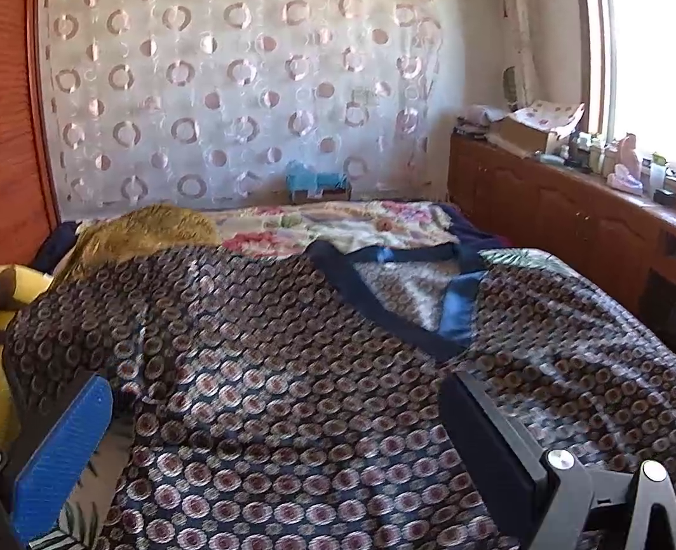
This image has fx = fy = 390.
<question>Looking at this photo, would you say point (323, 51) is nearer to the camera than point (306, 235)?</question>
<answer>No</answer>
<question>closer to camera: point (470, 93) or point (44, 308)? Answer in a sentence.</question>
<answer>Depth-wise, of point (470, 93) and point (44, 308), the nearer is point (44, 308).</answer>
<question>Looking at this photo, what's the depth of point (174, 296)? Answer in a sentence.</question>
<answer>The z-distance from the camera to point (174, 296) is 1.1ft.</answer>
